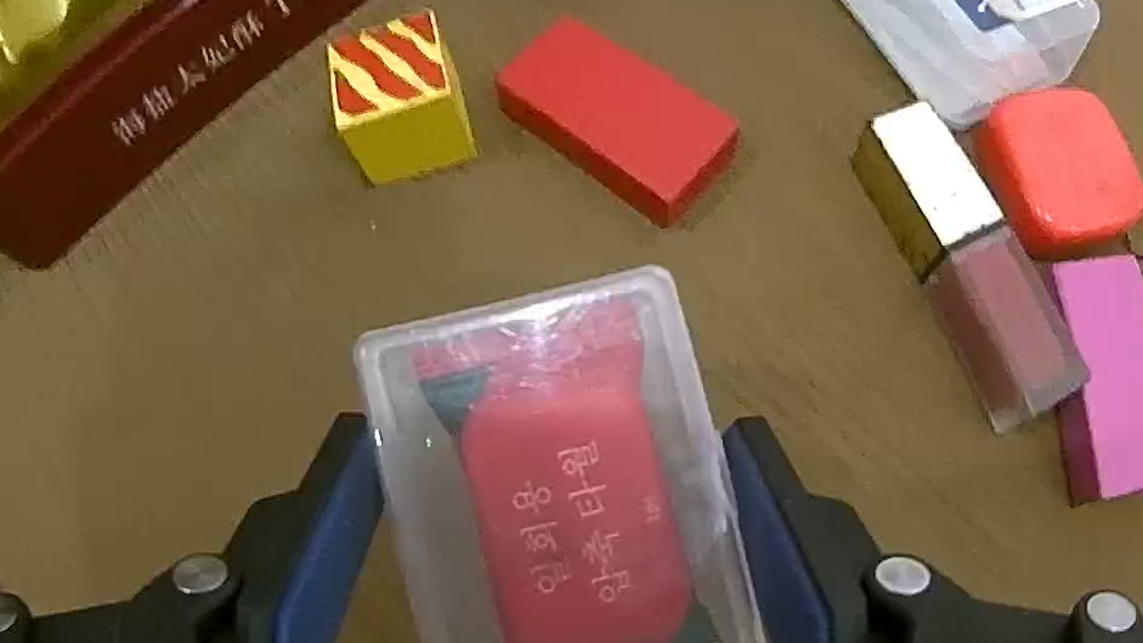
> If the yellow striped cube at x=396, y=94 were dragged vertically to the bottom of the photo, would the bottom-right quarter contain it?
No
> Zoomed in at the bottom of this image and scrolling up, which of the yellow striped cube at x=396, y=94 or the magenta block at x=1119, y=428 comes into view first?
The magenta block
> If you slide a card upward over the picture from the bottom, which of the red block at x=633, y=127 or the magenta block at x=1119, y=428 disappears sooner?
The magenta block
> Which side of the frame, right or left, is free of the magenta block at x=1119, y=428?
Left
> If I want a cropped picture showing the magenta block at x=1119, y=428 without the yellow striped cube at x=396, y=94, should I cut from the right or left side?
Left
